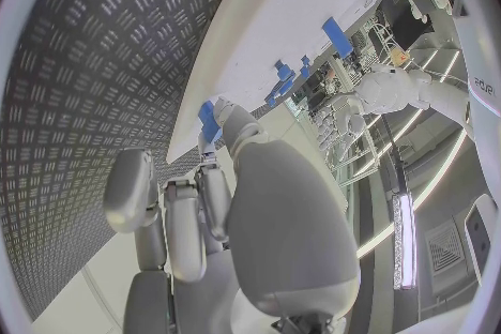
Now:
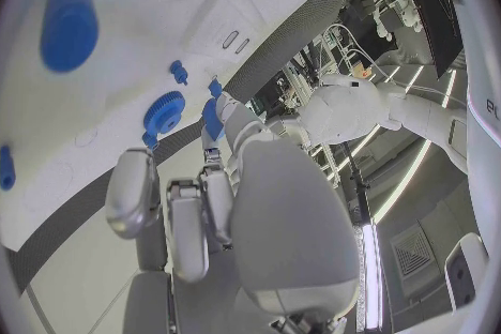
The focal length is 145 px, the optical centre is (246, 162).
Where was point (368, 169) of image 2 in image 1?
[408, 159]
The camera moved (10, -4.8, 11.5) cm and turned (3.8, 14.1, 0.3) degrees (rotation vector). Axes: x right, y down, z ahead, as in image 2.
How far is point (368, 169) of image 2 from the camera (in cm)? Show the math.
Match in image 1: (408, 159)
Lens distortion: too large to triangulate
Estimated depth ≈ 271.6 cm
